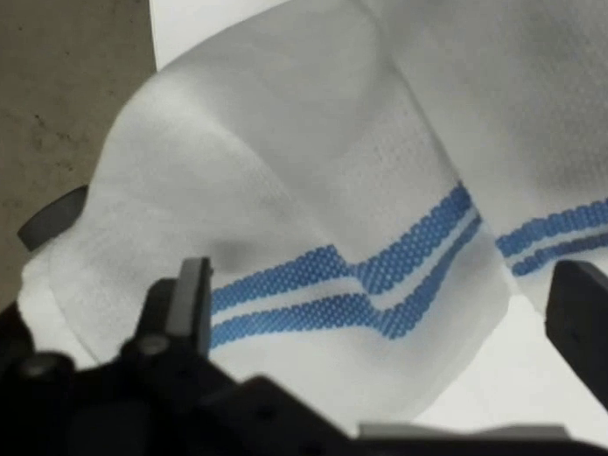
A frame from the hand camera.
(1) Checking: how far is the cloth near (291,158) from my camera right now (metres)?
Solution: 0.173m
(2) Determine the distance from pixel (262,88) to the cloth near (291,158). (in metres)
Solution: 0.021m
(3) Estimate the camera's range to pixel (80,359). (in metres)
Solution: 0.166m
